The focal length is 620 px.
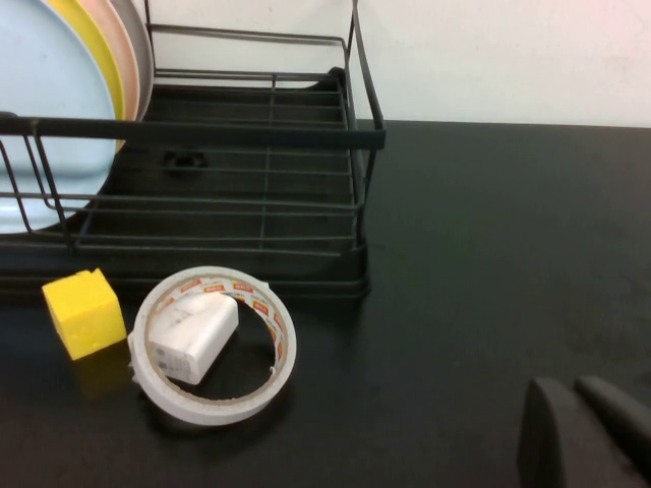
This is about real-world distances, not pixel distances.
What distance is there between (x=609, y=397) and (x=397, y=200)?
446 mm

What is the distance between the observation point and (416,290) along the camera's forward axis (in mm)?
459

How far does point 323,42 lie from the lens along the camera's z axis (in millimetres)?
642

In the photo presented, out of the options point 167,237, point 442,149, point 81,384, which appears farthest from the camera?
point 442,149

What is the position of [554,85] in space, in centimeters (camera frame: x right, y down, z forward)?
(24.9, -18.5, 66.9)

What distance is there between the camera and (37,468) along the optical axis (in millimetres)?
330

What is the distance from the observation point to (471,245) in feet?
1.655

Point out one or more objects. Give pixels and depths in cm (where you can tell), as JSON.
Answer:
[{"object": "desk", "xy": [489, 285], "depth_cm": 47.0}, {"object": "tape roll", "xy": [219, 409], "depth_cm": 33.5}, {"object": "yellow cube", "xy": [85, 311], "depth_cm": 37.2}, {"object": "black wire rack", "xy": [305, 132]}, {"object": "white plug", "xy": [188, 337], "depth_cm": 36.6}]

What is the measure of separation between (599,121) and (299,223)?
1.321 feet

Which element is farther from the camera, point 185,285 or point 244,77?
point 244,77

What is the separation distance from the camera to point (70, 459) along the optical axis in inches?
13.20

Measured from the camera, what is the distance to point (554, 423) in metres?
0.096

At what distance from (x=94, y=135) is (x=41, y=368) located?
14.5 cm

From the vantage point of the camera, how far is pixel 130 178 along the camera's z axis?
0.528m

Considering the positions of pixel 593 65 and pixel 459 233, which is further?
pixel 593 65

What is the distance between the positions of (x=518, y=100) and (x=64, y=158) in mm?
470

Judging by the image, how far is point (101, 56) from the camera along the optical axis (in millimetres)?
429

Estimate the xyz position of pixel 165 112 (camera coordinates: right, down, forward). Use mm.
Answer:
(-155, -144, 612)
